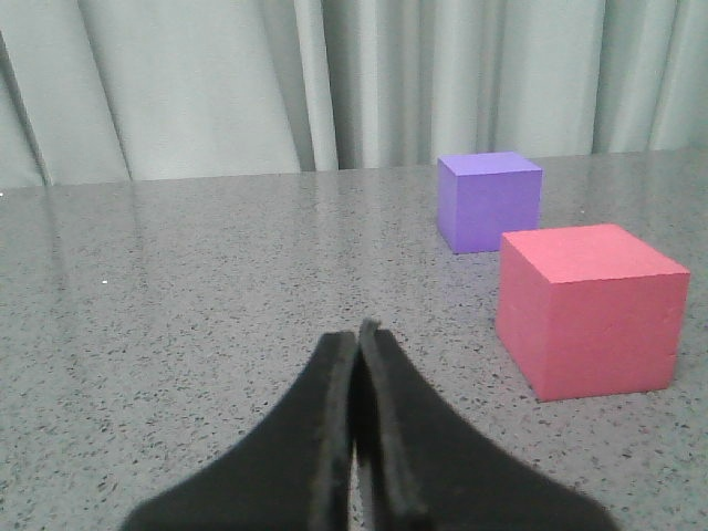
Moving the purple cube located at (488, 190) away from the photo's centre by pushing: which side is the pusher on, right or left? left
In top-left-origin pixel coordinates, is the y of the pink-red cube located at (593, 299) minus the y of the purple cube located at (488, 190) negative or positive? positive
